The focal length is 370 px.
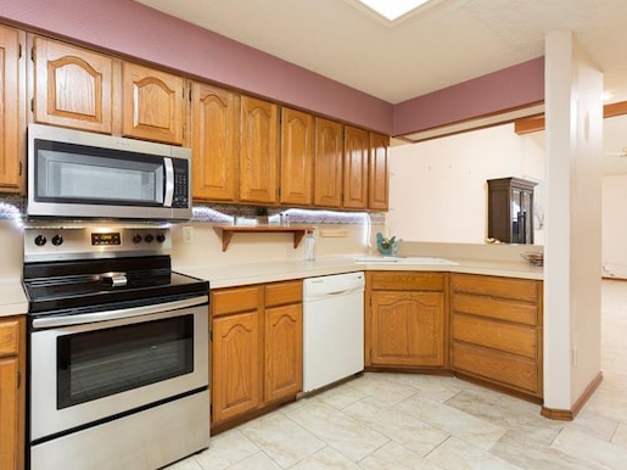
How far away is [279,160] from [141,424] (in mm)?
1876

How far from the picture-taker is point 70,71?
1849 millimetres

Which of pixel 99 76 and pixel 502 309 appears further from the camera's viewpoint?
pixel 502 309

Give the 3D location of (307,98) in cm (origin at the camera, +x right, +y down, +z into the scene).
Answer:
(-5, -108, 290)

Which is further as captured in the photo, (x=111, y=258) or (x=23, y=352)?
(x=111, y=258)

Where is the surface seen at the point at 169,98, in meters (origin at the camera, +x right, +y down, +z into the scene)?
(-0.86, -0.82, 2.19)

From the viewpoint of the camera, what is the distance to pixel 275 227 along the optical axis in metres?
2.86

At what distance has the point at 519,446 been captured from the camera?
2.10 m

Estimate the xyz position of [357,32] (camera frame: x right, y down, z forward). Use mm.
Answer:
(276, -1285, 2340)

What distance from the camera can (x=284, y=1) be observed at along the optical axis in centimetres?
203

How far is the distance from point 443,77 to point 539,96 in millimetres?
728

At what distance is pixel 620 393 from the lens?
2.78 m

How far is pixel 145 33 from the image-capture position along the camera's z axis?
2050 mm

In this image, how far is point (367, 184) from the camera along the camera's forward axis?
11.5 ft

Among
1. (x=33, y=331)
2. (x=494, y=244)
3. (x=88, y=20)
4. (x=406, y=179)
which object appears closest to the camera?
(x=33, y=331)

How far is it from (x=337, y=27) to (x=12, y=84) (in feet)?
5.79

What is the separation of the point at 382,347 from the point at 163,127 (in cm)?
231

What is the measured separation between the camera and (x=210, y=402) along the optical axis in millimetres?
2066

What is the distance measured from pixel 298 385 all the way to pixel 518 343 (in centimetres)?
155

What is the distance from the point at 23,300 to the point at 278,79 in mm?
2075

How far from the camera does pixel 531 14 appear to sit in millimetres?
2154

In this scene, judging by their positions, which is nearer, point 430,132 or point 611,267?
point 430,132

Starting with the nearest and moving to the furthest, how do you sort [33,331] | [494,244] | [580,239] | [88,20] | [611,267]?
[33,331], [88,20], [580,239], [494,244], [611,267]
